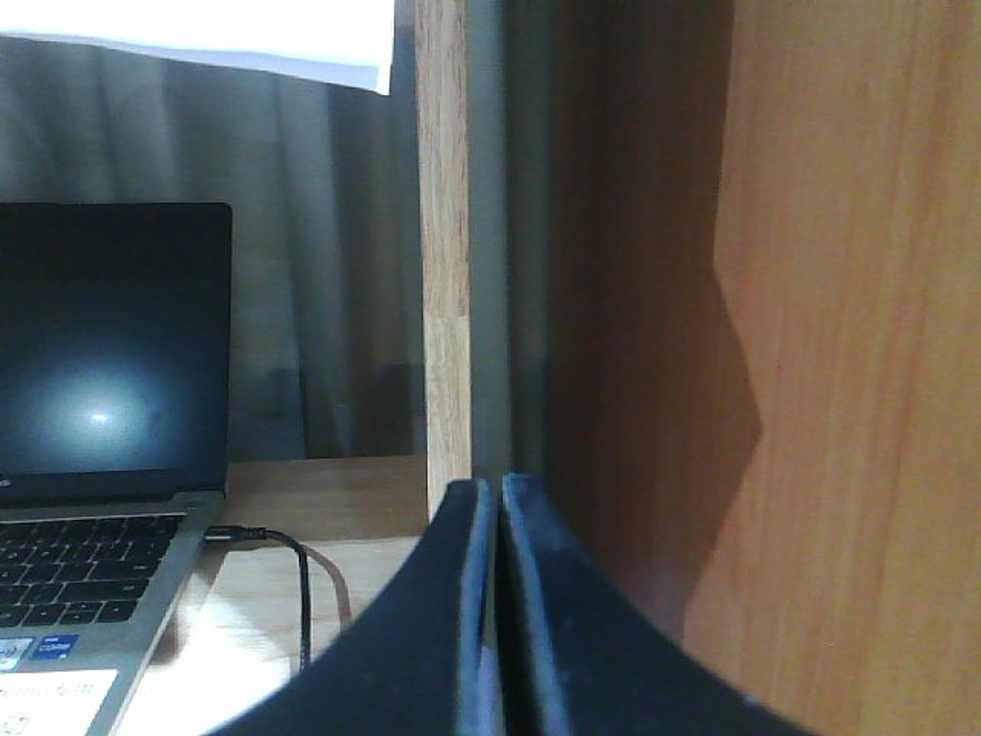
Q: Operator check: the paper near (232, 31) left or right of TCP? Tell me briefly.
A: Pretty sure it's left.
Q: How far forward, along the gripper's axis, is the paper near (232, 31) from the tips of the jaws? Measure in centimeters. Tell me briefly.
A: About 11.4cm, forward only.
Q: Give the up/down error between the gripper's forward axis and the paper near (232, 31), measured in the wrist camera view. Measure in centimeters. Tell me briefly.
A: Shift 7.6cm up to line up.
